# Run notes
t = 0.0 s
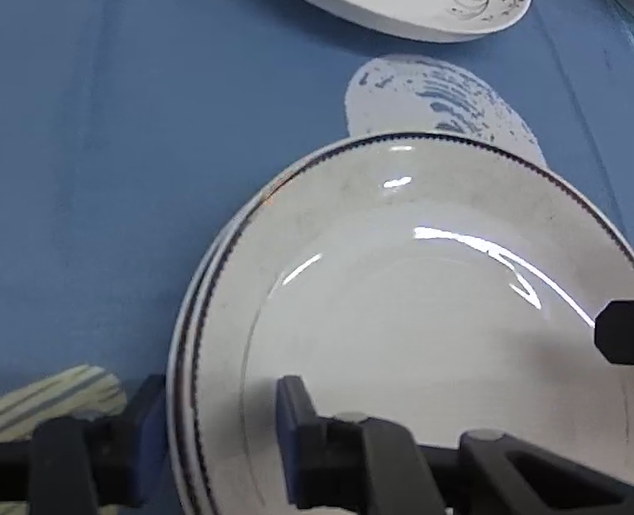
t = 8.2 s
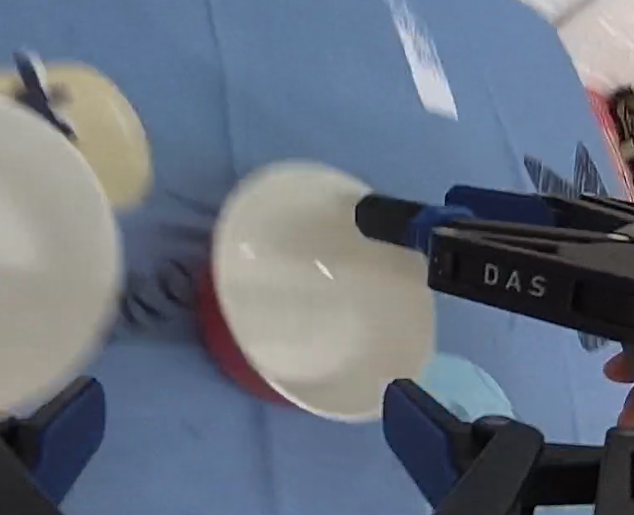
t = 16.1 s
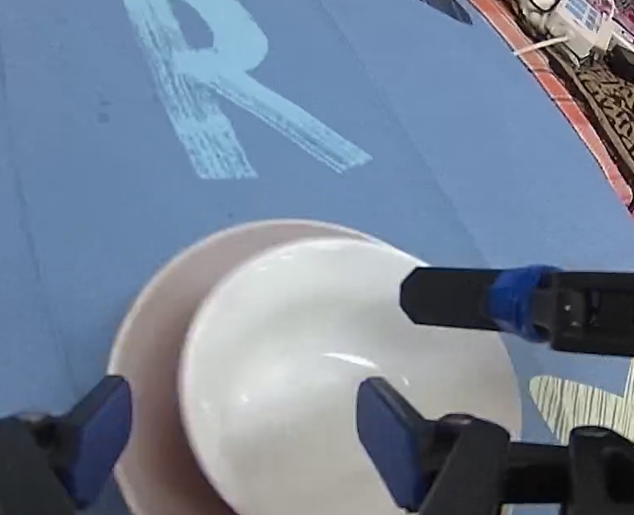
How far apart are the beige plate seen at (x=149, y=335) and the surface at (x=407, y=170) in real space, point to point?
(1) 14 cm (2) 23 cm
2
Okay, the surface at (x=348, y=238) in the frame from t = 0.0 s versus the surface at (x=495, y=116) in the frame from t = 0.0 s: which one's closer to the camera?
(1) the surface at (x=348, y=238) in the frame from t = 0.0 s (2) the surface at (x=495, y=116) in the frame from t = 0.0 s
1
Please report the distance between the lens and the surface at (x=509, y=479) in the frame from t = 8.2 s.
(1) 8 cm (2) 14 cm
1
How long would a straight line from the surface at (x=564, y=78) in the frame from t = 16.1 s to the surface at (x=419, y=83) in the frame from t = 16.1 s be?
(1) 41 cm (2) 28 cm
1
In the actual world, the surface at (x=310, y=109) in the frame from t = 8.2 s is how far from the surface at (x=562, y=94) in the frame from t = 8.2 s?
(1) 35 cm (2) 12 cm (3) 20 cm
1
